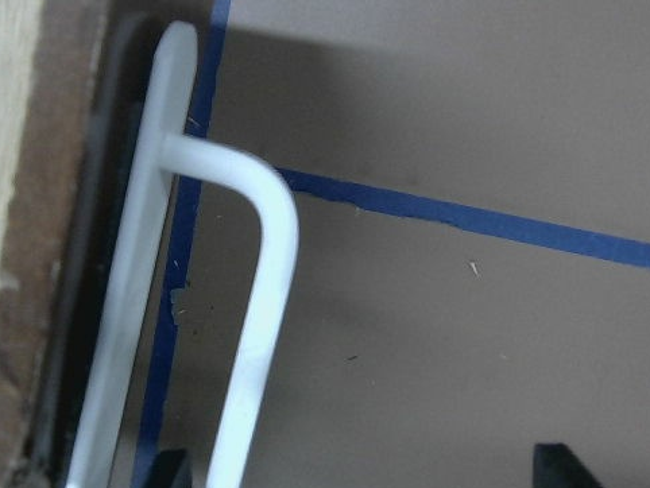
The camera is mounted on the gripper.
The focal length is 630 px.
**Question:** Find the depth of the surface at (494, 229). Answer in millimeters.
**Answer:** 247 mm.

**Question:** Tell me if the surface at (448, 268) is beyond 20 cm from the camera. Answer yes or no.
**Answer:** Yes.

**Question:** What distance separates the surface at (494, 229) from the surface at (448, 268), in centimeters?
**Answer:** 2.3 cm.

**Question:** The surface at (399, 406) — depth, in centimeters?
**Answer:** 25.9 cm.

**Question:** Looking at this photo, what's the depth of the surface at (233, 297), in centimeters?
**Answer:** 26.1 cm.

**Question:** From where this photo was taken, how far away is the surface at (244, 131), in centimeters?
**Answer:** 25.2 cm.

